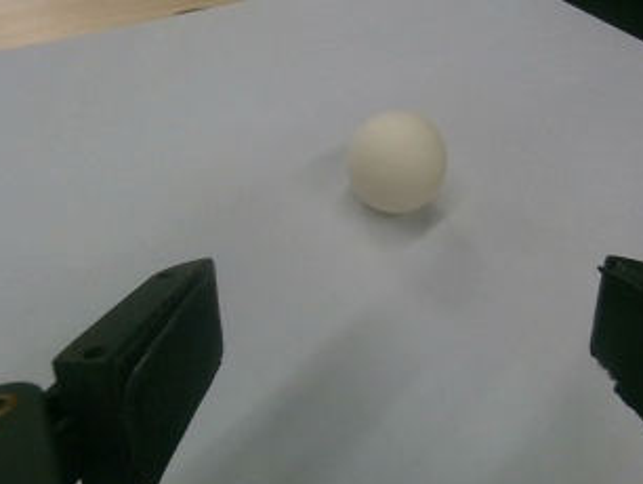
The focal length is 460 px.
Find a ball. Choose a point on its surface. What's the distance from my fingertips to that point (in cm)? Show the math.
Where the fingertips would meet: at (400, 283), depth ≈ 11.4 cm
Ball: at (398, 160), depth ≈ 16.5 cm
Ahead = object depth - fingertip depth = 16.5 - 11.4 = 5.1 cm
Right of the fingertips ≈ 0.4 cm
Down from the fingertips ≈ -4.1 cm
Total distance = √(ahead² + right² + down²) = √(5.1² + 0.4² + (-4.1)²) = 6.6 cm
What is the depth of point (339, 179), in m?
0.201
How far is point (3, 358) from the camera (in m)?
0.134
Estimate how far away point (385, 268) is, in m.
0.175
